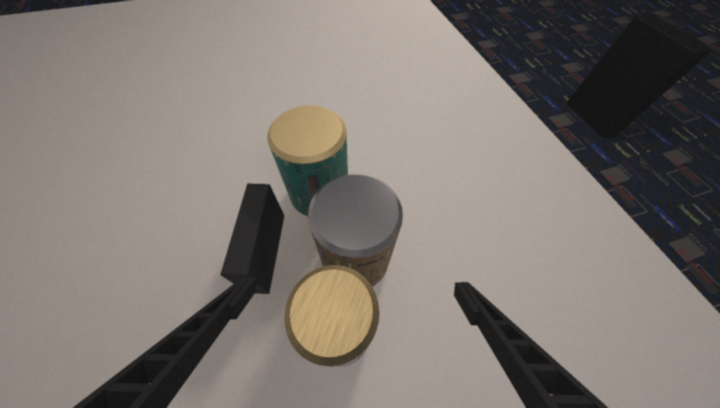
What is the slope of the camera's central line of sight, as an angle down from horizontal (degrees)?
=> 59
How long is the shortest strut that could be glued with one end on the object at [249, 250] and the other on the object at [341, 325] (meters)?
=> 0.059
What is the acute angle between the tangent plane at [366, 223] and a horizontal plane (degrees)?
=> 0
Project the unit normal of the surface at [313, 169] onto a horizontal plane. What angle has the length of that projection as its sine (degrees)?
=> 90
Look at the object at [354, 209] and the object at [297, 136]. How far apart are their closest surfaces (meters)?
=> 0.023
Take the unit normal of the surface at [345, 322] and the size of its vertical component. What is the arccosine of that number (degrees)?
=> 0
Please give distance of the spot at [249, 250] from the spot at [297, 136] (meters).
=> 0.109
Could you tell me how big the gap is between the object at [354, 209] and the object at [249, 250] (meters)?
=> 0.051
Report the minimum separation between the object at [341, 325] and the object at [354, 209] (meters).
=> 0.014
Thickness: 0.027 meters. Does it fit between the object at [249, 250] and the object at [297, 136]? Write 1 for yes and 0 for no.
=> 0
